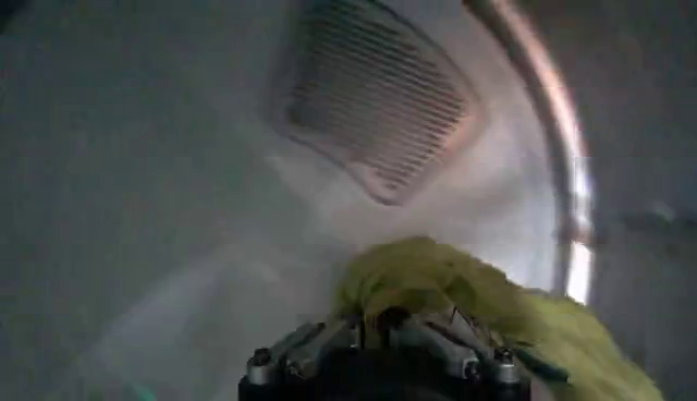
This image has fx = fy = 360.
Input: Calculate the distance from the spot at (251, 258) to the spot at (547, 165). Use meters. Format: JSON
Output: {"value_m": 0.181}
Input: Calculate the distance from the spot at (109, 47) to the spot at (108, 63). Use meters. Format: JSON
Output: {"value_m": 0.008}
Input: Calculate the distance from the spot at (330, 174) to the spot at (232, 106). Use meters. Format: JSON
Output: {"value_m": 0.065}
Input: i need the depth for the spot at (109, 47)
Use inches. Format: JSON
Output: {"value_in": 7.0}
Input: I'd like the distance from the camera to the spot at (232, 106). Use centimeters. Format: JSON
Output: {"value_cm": 19.5}
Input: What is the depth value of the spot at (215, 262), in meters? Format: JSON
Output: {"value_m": 0.202}
